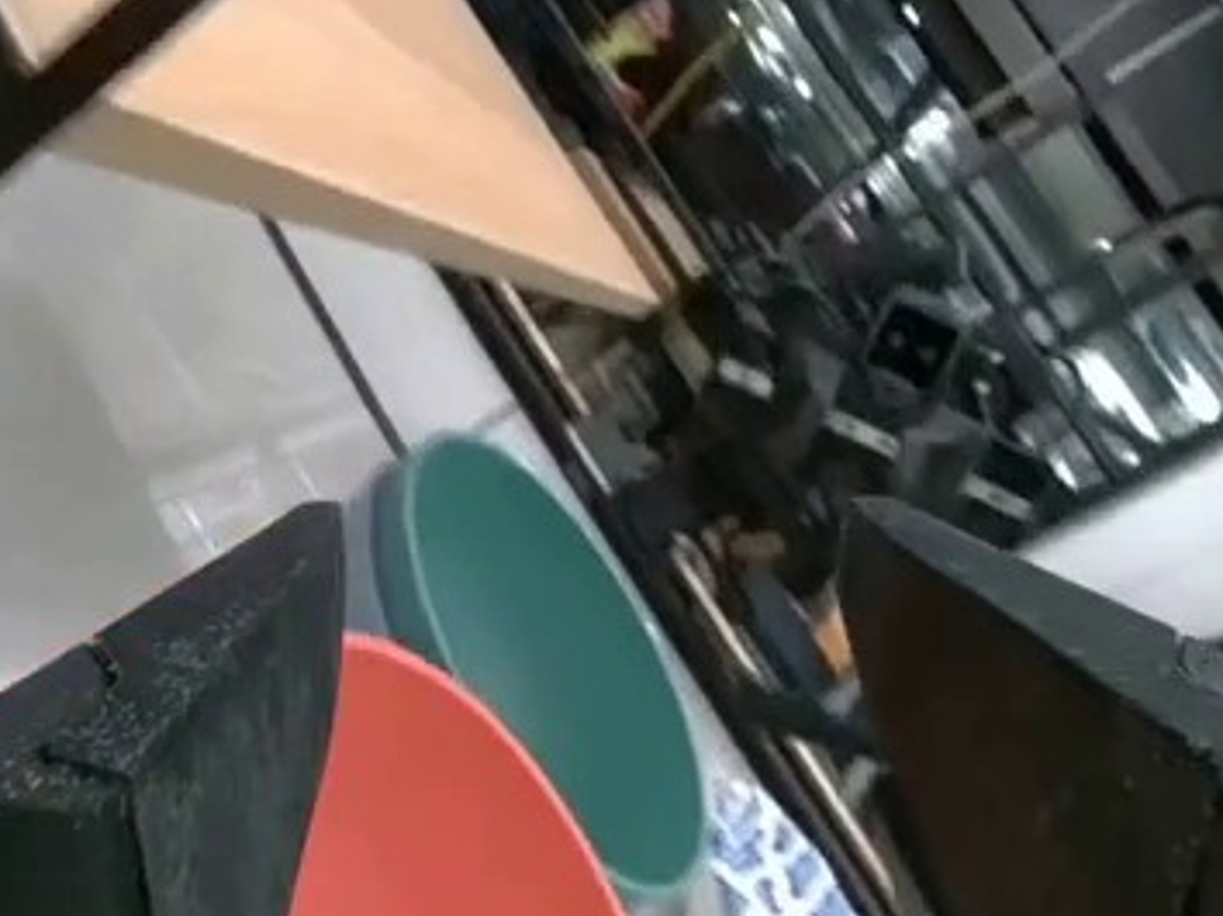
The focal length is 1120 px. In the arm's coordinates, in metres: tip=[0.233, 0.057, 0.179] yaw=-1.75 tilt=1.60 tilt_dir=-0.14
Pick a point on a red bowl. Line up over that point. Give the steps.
Red bowl: at (454, 876)
Where the gripper would land: below the image
Gap right in the image ~ 0.103 m
Gap up in the image ~ 0.112 m
Image right, in the arm's axes = (cos(yaw), sin(yaw)) = (cos(-1.75), sin(-1.75)) = (-0.178, -0.984)
Image up, in the arm's axes = (-sin(yaw), cos(yaw)) = (0.984, -0.178)
Move = gap right * image right + gap up * image up = 0.103 * (-0.178, -0.984) + 0.112 * (0.984, -0.178) = (0.092, -0.121) m
Target = tip + move = (0.233, 0.057) + (0.092, -0.121) = (0.325, -0.064) m
Length of the move = sqrt(0.092**2 + (-0.121)**2) = 0.152 m
Lined up before moving (within 0.02 m)? 0.152 >= 0.02, so no
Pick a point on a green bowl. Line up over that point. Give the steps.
Green bowl: at (506, 603)
Where the gripper would land: below the image
Gap right in the image ~ 0.127 m
Gap up in the image ~ 0.274 m
Image right, in the arm's axes = (cos(yaw), sin(yaw)) = (cos(-1.75), sin(-1.75)) = (-0.178, -0.984)
Image up, in the arm's axes = (-sin(yaw), cos(yaw)) = (0.984, -0.178)
Move = gap right * image right + gap up * image up = 0.127 * (-0.178, -0.984) + 0.274 * (0.984, -0.178) = (0.247, -0.174) m
Target = tip + move = (0.233, 0.057) + (0.247, -0.174) = (0.480, -0.117) m
Length of the move = sqrt(0.247**2 + (-0.174)**2) = 0.302 m
Lined up before moving (within 0.02 m)? 0.302 >= 0.02, so no
